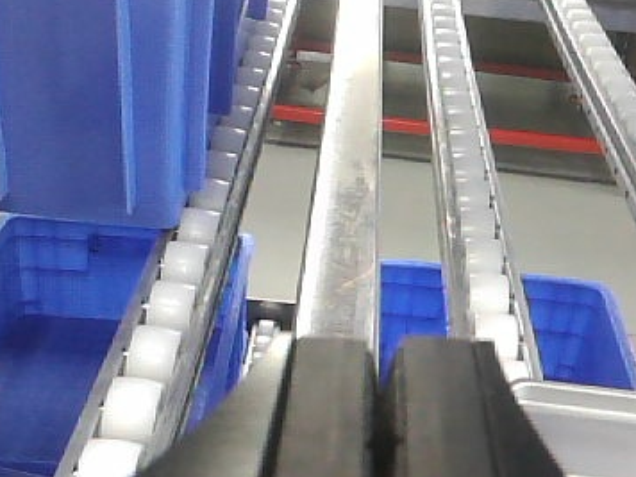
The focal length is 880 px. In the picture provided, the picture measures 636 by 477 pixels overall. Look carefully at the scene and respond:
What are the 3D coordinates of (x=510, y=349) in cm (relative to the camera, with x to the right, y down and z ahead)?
(9.7, 5.6, 43.8)

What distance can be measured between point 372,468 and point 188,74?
363 mm

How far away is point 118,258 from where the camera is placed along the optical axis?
1278 millimetres

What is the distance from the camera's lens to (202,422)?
10.2cm

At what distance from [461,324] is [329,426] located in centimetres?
38.7

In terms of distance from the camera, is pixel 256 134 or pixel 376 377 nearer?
pixel 376 377

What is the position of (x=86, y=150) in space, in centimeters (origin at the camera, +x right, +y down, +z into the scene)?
(-11.5, -4.4, 44.1)

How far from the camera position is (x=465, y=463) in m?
0.09

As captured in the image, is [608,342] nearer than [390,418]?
No

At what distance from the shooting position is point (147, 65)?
418mm

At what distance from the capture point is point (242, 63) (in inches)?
25.04

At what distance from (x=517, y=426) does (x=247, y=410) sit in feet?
0.10

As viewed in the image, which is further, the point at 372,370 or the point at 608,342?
the point at 608,342

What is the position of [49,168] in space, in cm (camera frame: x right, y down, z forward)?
(-13.4, -3.5, 44.6)

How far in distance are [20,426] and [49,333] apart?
145 millimetres

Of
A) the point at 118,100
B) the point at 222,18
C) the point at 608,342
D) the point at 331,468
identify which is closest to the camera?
the point at 331,468

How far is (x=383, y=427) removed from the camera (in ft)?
0.32

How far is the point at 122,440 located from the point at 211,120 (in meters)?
0.21

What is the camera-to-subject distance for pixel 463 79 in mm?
703

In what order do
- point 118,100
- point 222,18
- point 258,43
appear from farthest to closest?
point 258,43, point 222,18, point 118,100

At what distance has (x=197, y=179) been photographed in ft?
1.57

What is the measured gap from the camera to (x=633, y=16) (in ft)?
3.33

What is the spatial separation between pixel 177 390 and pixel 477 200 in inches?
8.41
